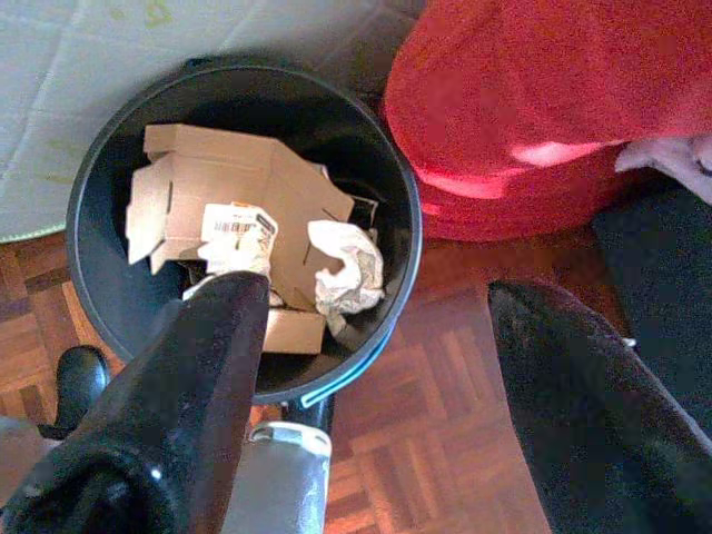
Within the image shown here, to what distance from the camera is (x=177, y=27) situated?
1.108ft

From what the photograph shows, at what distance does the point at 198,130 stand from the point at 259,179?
0.256ft

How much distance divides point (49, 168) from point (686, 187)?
0.651 metres

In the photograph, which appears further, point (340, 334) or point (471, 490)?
point (471, 490)

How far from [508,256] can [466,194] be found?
25.7 cm

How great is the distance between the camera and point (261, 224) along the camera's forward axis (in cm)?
49.1

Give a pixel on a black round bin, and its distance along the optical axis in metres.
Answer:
(405, 211), 0.397 metres

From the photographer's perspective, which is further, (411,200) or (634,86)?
(411,200)

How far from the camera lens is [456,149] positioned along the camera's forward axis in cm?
32.7

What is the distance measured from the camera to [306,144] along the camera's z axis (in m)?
0.473

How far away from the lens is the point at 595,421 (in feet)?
0.211

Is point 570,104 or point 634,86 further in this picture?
point 570,104

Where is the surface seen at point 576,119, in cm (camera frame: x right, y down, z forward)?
(10.8, -7.1, 21.6)

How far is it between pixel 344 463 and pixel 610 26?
625 millimetres

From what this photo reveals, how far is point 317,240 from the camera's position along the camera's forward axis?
0.417 meters

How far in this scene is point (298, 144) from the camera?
1.563 feet

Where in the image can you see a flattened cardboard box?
[213, 178]

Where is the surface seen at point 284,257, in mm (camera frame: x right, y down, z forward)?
(-75, -7, 484)

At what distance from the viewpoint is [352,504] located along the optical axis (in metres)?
0.648
